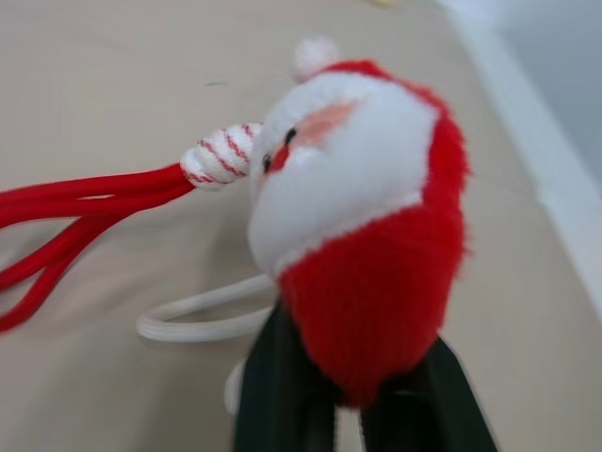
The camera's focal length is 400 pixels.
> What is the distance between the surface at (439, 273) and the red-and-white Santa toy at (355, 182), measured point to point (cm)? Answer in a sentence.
The estimated distance from the red-and-white Santa toy at (355, 182) to the surface at (439, 273) is 1.8 centimeters.
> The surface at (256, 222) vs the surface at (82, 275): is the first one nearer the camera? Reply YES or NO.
YES
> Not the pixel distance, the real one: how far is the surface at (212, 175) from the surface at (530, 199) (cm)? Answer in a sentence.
The distance from the surface at (212, 175) to the surface at (530, 199) is 25.1 centimeters.
